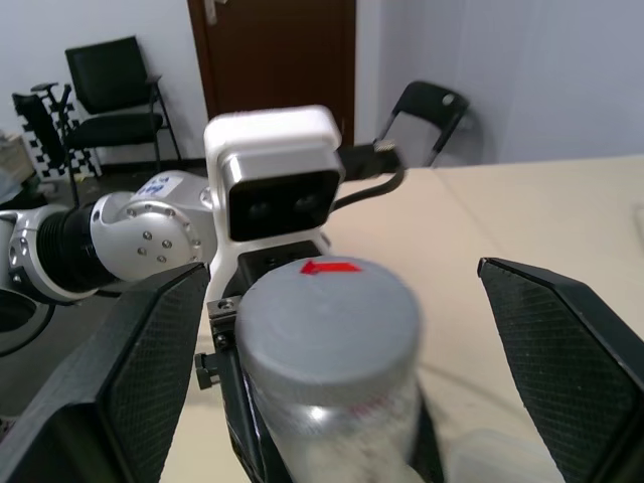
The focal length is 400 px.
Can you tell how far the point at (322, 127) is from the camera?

About 0.138 m.

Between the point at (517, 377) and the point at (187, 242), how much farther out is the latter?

About 0.143 m.

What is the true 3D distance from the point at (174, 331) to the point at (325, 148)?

About 0.083 m.

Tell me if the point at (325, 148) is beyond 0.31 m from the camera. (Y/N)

N.

